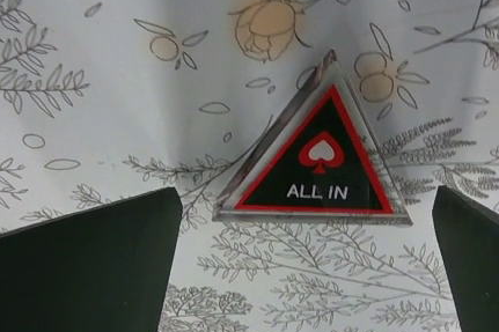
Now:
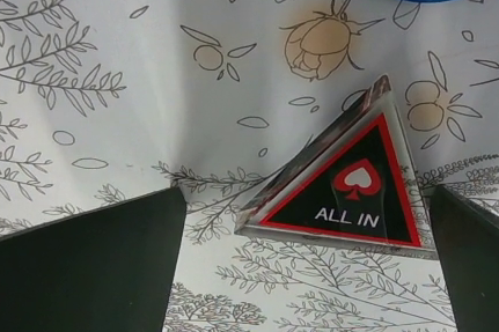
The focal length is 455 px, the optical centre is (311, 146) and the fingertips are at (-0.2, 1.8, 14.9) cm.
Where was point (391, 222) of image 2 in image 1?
[360, 191]
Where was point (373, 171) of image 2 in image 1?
[334, 143]
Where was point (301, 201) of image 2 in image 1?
[271, 181]
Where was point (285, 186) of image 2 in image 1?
[253, 167]
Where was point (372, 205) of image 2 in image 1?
[338, 177]
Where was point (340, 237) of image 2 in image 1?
[313, 213]
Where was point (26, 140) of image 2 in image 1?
out of view
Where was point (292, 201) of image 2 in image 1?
[262, 182]
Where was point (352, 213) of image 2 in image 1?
[321, 187]
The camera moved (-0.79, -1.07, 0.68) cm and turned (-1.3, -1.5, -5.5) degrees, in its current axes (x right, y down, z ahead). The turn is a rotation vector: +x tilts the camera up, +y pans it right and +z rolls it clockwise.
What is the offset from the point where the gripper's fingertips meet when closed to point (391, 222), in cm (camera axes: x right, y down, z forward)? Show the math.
Match in image 1: (360, 191)
Lens distortion: small
Corrected for the turn = (360, 191) rotated by (1.3, 1.5, 5.5) degrees = (368, 186)
Shift in y = 186 - 222 = -36 px
Pixels from centre = 186 - 146 = 40 px
Depth = (focal length * move down - pixels from centre * move ahead) / shift = (455 * (-1.07) - 40 * 0.68) / (-36) = (-486.85 - 27.2) / (-36) = -514.05 / (-36) = 14.3 cm
Right of the camera = (x - centre x) * depth / focal length = (391 - 311) * 14.3 / 455 = 2.5 cm
Down from the camera = (y - centre y) * depth / focal length = (222 - 146) * 14.3 / 455 = 2.4 cm
From the fingertips = (right, down, depth) - fingertips = (2.5, 2.4, 14.3) - (-0.2, 1.8, 14.9) = (2.7, 0.6, -0.6) cm
Is that point where the fingertips would close? maybe
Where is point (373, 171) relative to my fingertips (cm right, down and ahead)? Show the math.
Match in image 1: (334, 143)
Lens distortion: small
Corrected for the turn = (334, 143) rotated by (1.3, 1.5, 5.5) degrees = (347, 135)
Shift in y = 135 - 171 = -36 px
Pixels from centre = 135 - 146 = -11 px
Depth = (focal length * move down - pixels from centre * move ahead) / shift = (455 * (-1.07) - (-11) * 0.68) / (-36) = (-486.85 - (-7.48)) / (-36) = -479.37 / (-36) = 13.3 cm
Right of the camera = (x - centre x) * depth / focal length = (373 - 311) * 13.3 / 455 = 1.8 cm
Down from the camera = (y - centre y) * depth / focal length = (171 - 146) * 13.3 / 455 = 0.7 cm
From the fingertips = (right, down, depth) - fingertips = (1.8, 0.7, 13.3) - (-0.2, 1.8, 14.9) = (2.0, -1.1, -1.6) cm
Is that point where the fingertips would close? no
